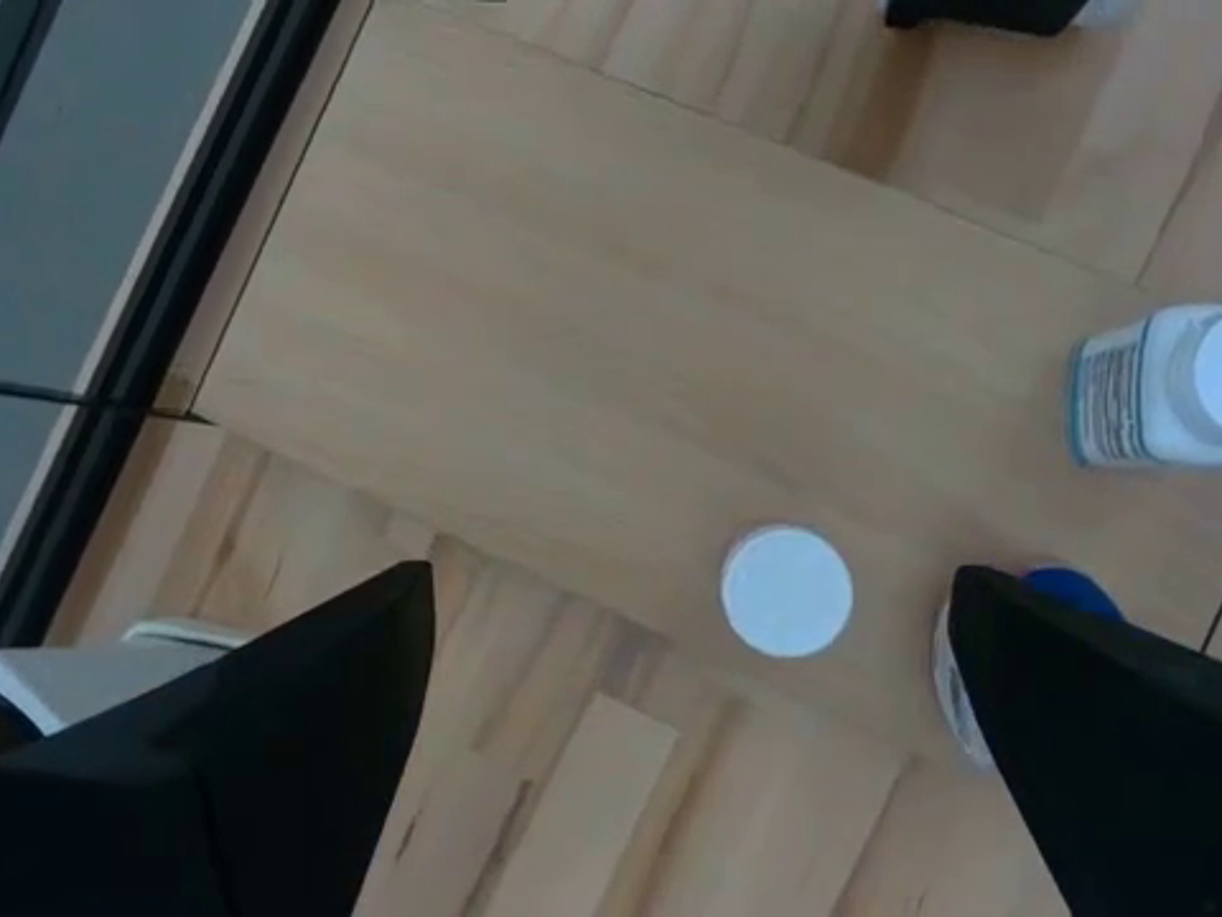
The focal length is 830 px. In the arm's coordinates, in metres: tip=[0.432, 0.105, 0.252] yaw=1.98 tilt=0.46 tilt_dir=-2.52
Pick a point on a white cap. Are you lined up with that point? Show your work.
White cap: pixel (785, 584)
Spot straight below the gripper: (718, 578)
Error right in the image ≈ 0.019 m
Error up in the image ≈ -0.001 m
Image right, in the arm's axes = (cos(yaw), sin(yaw)) = (cos(1.98), sin(1.98)) = (-0.398, 0.917)
Image up, in the arm's axes = (-sin(yaw), cos(yaw)) = (-0.917, -0.398)
Move = error right * image right + error up * image up = 0.019 * (-0.398, 0.917) + (-0.001) * (-0.917, -0.398) = (-0.007, 0.018) m
Target = tip + move = (0.432, 0.105) + (-0.007, 0.018) = (0.425, 0.123) m
Length of the move = sqrt((-0.007)^2 + 0.018^2) = 0.019 m
Lined up (within 0.02 m)? 0.019 < 0.02, so yes
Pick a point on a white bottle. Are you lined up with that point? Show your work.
White bottle: pixel (1207, 383)
Spot straight below the gripper: (718, 578)
Error right in the image ≈ 0.137 m
Error up in the image ≈ 0.055 m
Image right, in the arm's axes = (cos(yaw), sin(yaw)) = (cos(1.98), sin(1.98)) = (-0.398, 0.917)
Image up, in the arm's axes = (-sin(yaw), cos(yaw)) = (-0.917, -0.398)
Move = error right * image right + error up * image up = 0.137 * (-0.398, 0.917) + 0.055 * (-0.917, -0.398) = (-0.105, 0.104) m
Target = tip + move = (0.432, 0.105) + (-0.105, 0.104) = (0.327, 0.209) m
Length of the move = sqrt((-0.105)^2 + 0.104^2) = 0.148 m
Lined up (within 0.02 m)? 0.148 >= 0.02, so no
